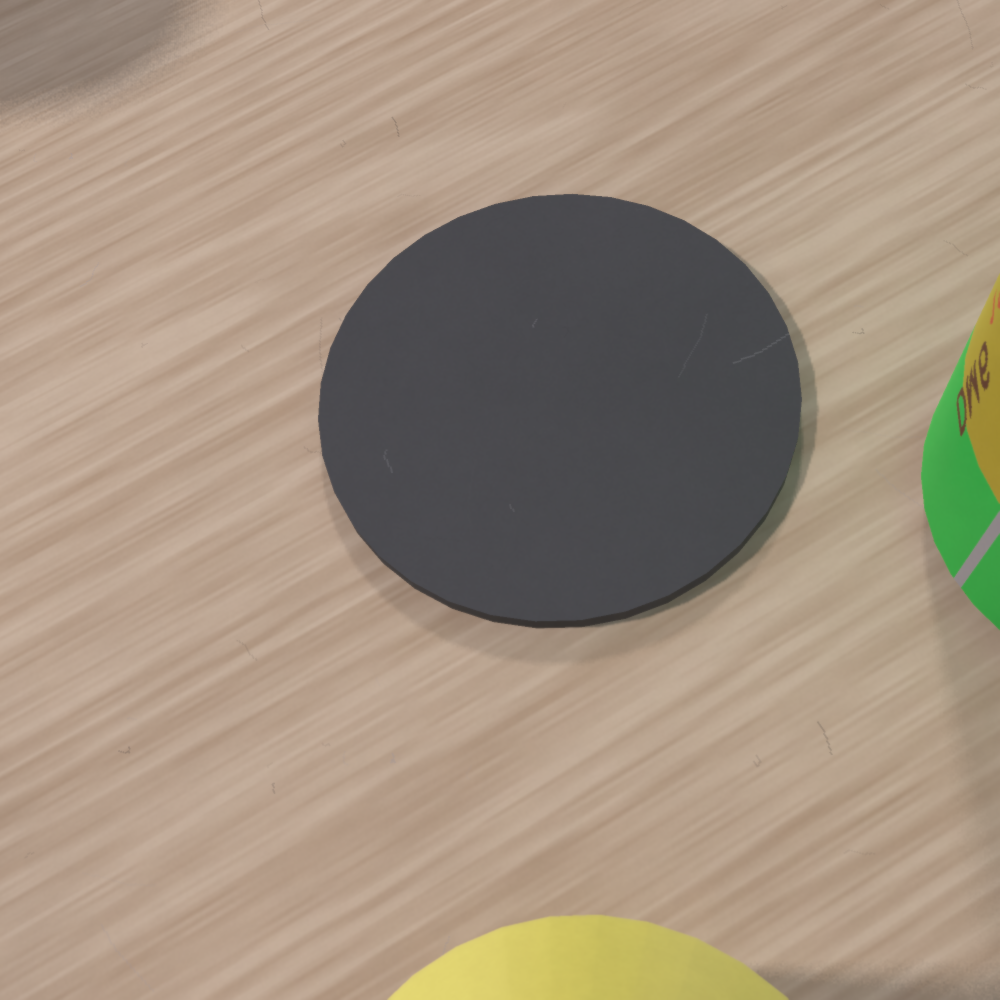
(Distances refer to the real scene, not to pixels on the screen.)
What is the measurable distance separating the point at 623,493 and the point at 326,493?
0.055 metres

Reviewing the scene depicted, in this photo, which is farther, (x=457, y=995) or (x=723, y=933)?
(x=723, y=933)

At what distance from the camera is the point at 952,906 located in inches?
7.45

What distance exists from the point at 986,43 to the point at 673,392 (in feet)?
0.349

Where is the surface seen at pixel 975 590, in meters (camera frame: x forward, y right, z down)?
(0.198, 0.077, 0.015)

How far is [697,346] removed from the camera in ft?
0.750

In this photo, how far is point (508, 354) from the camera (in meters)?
0.232

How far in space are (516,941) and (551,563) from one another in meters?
0.105

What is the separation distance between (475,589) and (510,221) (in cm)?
7.7

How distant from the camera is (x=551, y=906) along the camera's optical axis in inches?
7.69

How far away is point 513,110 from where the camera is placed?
0.855ft

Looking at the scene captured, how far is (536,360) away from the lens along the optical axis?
231 millimetres

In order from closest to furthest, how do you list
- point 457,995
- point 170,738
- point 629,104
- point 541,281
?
point 457,995 < point 170,738 < point 541,281 < point 629,104

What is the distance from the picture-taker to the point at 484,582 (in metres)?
0.214

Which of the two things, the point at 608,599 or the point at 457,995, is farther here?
the point at 608,599

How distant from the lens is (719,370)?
22.6 cm

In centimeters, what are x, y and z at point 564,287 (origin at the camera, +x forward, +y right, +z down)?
(23.7, 1.2, -4.1)
